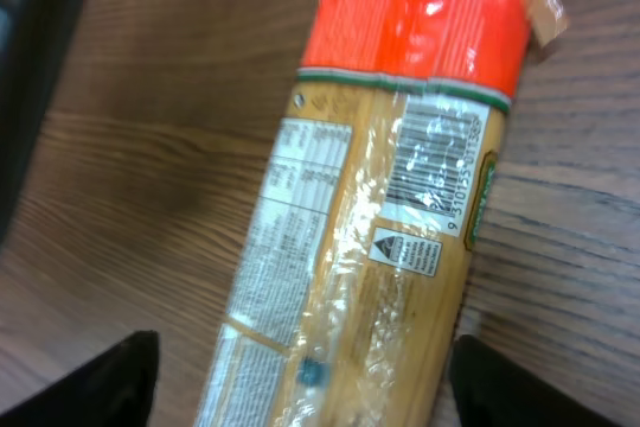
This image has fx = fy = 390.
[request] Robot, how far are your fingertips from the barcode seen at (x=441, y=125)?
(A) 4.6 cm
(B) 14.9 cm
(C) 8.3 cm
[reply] C
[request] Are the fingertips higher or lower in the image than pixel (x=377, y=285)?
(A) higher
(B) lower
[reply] B
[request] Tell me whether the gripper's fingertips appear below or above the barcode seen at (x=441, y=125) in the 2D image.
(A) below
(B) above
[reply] A
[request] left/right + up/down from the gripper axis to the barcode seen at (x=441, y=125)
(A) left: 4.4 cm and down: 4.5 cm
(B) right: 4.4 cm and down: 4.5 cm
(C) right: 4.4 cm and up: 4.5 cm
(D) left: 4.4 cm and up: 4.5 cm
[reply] C
